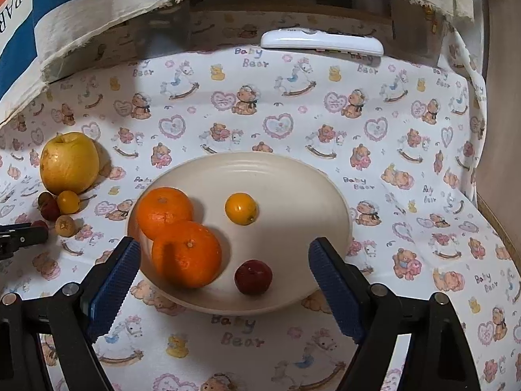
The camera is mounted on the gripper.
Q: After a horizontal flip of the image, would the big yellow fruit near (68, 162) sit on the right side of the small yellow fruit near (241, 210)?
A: yes
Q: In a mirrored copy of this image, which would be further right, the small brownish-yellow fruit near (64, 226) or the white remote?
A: the small brownish-yellow fruit
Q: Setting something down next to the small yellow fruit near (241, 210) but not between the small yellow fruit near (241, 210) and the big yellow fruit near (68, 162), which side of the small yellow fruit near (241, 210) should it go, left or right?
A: right
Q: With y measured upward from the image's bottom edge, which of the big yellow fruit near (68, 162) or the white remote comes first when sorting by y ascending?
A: the big yellow fruit
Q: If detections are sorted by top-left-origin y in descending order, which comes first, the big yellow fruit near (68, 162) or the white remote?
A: the big yellow fruit
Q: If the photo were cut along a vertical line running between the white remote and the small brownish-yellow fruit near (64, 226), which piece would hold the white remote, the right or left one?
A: right
